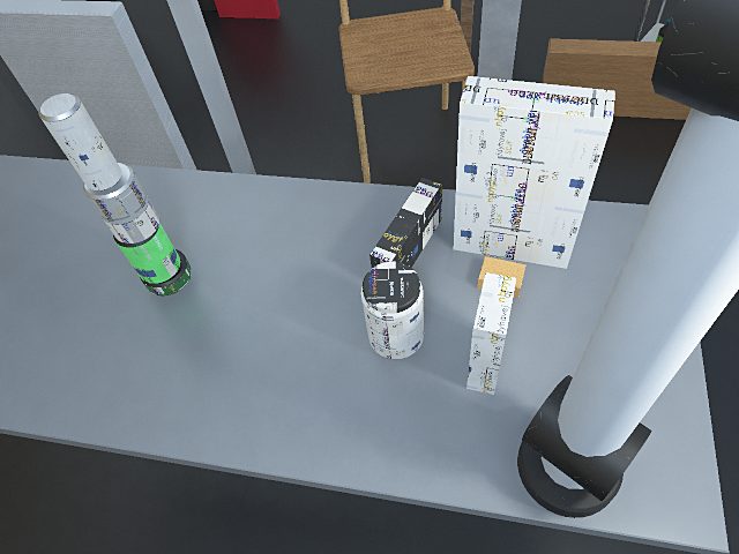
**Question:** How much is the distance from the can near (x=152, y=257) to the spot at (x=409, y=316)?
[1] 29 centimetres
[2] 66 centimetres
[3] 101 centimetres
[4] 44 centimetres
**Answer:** [4] 44 centimetres

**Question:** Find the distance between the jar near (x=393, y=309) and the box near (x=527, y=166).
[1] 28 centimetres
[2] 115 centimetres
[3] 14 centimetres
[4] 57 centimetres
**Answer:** [1] 28 centimetres

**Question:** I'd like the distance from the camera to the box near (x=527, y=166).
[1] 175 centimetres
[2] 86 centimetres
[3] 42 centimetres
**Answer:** [2] 86 centimetres

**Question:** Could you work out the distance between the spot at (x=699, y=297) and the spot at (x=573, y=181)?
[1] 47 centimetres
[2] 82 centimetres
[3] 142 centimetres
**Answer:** [1] 47 centimetres

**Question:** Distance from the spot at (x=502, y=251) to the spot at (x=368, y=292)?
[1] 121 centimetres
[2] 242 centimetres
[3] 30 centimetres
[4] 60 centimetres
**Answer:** [3] 30 centimetres

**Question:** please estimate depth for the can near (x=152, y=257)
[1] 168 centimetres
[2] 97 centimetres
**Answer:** [2] 97 centimetres

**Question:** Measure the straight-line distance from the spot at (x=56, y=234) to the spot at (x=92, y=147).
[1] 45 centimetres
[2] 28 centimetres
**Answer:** [1] 45 centimetres

